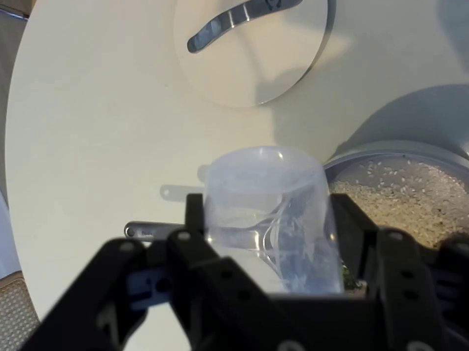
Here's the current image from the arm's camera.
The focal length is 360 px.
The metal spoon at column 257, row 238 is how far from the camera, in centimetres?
approx. 15.2 cm
